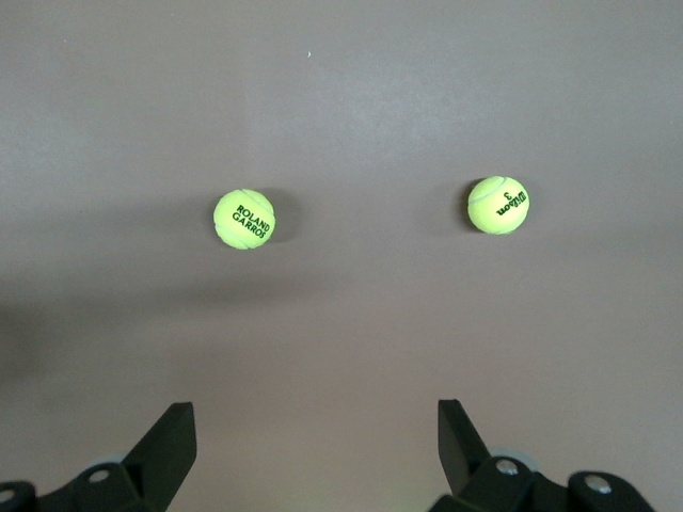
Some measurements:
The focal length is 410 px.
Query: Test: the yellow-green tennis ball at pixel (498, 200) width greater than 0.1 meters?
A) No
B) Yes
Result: A) No
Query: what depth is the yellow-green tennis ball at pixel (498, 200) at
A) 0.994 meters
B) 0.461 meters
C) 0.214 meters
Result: B) 0.461 meters
